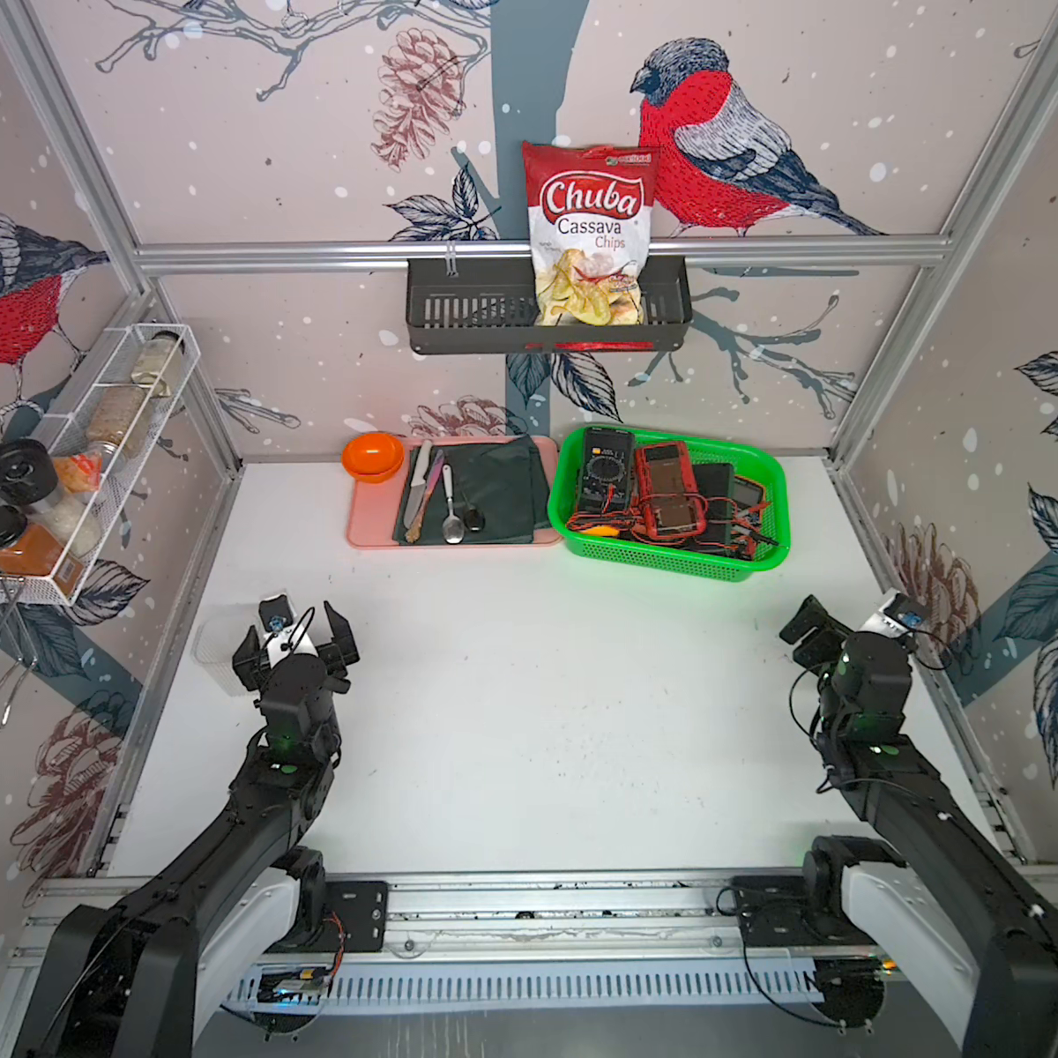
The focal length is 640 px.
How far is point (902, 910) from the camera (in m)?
0.570
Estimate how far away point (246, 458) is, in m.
1.267
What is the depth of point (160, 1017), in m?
0.402
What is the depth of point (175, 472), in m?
1.119
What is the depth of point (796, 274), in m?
1.019
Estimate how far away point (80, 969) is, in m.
0.415
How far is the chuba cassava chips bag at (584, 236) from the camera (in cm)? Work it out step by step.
Actual span ≈ 22.9 cm
Edge pixels: (579, 326), (589, 145)
Span in pixels = √((589 - 579)² + (326 - 145)²) = 181 px
Distance from the camera = focal length · actual span / span in pixels = 640 · 22.9 / 181 = 81.0 cm
